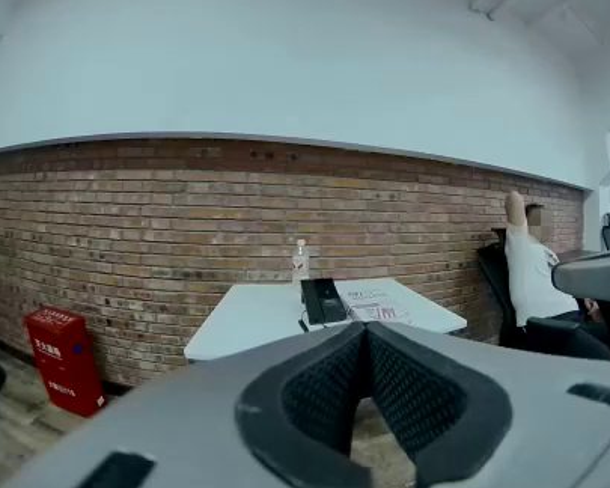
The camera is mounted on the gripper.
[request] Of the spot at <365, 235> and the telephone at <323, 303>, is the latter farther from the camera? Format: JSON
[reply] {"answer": false}
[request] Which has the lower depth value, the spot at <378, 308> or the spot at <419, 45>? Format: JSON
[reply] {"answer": "spot at <378, 308>"}
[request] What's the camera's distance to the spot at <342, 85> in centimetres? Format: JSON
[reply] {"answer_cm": 94.5}
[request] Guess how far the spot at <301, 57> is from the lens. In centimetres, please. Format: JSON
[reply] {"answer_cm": 91.6}
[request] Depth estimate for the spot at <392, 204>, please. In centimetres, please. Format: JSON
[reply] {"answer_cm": 116.5}
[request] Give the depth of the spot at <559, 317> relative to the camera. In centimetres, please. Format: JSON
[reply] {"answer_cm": 67.2}
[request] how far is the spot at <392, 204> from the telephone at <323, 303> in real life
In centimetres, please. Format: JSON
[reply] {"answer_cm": 71.8}
